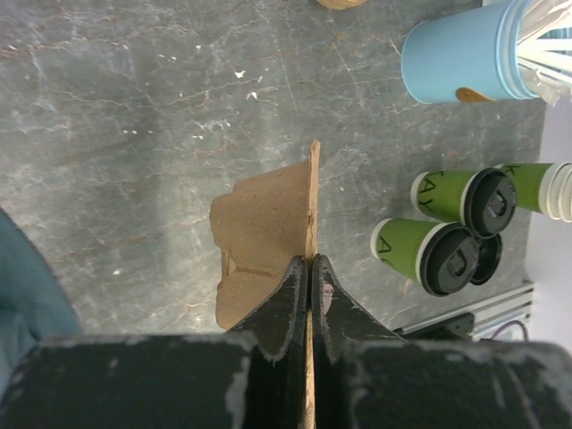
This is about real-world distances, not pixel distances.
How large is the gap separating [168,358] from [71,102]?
1.185ft

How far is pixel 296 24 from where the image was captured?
416 mm

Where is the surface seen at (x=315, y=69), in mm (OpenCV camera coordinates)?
(35, -165, 437)

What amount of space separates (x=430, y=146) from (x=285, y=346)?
0.537 meters

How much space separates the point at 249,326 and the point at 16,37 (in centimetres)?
34.2

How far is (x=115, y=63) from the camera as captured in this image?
344 millimetres

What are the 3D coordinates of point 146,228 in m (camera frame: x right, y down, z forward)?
(-0.134, 0.013, 0.383)

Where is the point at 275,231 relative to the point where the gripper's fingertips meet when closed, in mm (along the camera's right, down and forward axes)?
(-14, -12, 24)

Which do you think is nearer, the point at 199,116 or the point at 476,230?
the point at 199,116

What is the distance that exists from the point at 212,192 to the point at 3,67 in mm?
192

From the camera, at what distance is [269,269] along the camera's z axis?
0.588ft

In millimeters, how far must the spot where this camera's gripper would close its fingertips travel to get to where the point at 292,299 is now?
50

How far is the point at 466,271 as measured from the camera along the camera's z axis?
0.445 m

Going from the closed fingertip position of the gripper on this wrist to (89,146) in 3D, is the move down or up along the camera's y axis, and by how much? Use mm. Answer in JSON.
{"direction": "up", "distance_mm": 78}

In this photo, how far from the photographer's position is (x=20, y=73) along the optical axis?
1.036 ft

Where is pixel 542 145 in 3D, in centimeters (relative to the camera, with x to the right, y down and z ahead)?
(48.7, -13.2, 69.6)

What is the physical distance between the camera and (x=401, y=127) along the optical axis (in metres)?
0.516

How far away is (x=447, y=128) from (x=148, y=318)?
1.550ft

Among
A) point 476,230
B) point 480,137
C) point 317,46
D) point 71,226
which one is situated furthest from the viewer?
point 480,137

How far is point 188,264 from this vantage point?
0.409m

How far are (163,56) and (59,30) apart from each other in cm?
8.0

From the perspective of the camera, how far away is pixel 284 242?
168 millimetres

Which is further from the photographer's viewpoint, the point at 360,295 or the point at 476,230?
the point at 360,295

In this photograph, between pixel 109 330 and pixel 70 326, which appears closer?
pixel 70 326

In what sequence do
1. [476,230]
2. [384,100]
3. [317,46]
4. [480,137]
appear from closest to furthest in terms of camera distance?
[317,46]
[476,230]
[384,100]
[480,137]

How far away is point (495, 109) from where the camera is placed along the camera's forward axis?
60.6 cm

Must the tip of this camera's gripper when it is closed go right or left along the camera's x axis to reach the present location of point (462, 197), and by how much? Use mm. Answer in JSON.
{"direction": "right", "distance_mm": 206}
